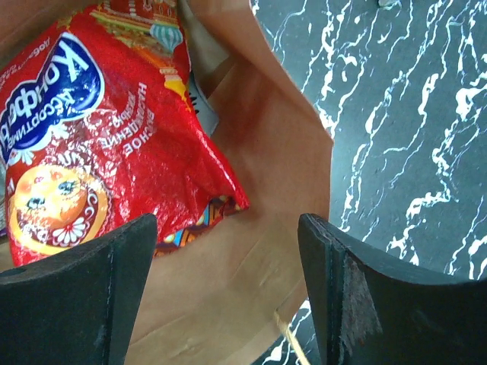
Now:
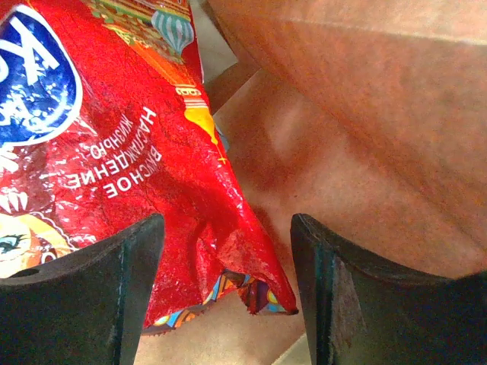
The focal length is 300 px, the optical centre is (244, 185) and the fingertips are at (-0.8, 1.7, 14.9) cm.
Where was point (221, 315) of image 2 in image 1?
[214, 237]
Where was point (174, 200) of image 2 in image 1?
[169, 149]
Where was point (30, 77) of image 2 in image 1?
[72, 76]
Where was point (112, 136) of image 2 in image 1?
[125, 110]
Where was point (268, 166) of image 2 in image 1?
[242, 123]
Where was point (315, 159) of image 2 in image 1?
[265, 111]
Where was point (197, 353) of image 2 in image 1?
[197, 264]
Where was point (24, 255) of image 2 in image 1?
[76, 196]
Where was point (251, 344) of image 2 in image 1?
[233, 252]
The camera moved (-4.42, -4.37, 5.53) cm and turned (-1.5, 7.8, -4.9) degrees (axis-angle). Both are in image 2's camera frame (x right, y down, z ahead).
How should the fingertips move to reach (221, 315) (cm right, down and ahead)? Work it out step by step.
Same point in image 1: (214, 237)
Lens distortion: small
Without the rotation = (214, 237) rotated by (1.5, -7.8, 4.9) degrees = (168, 226)
Disparity in y = 226 - 315 = -89 px
Pixels from centre = 226 - 185 = 41 px
Depth = (focal length * move down - pixels from centre * move ahead) / disparity = (300 * (-4.37) - 41 * 5.53) / (-89) = (-1311 - 226.73) / (-89) = -1537.73 / (-89) = 17.3 cm
Right of the camera = (x - centre x) * depth / focal length = (221 - 244) * 17.3 / 300 = -1.3 cm
Down from the camera = (y - centre y) * depth / focal length = (315 - 185) * 17.3 / 300 = 7.5 cm
From the fingertips = (right, down, depth) - fingertips = (-1.3, 7.5, 17.3) - (-0.8, 1.7, 14.9) = (-0.5, 5.8, 2.4) cm
Would the fingertips close on that exact spot? no
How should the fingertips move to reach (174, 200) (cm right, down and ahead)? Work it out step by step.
Same point in image 1: (169, 149)
Lens distortion: small
Without the rotation = (169, 149) rotated by (1.5, -7.8, 4.9) degrees = (127, 131)
Disparity in y = 131 - 200 = -69 px
Pixels from centre = 131 - 185 = -54 px
Depth = (focal length * move down - pixels from centre * move ahead) / disparity = (300 * (-4.37) - (-54) * 5.53) / (-69) = (-1311 - (-298.62)) / (-69) = -1012.38 / (-69) = 14.7 cm
Right of the camera = (x - centre x) * depth / focal length = (174 - 244) * 14.7 / 300 = -3.4 cm
Down from the camera = (y - centre y) * depth / focal length = (200 - 185) * 14.7 / 300 = 0.7 cm
From the fingertips = (right, down, depth) - fingertips = (-3.4, 0.7, 14.7) - (-0.8, 1.7, 14.9) = (-2.6, -1.0, -0.2) cm
Would the fingertips close on that exact spot? maybe
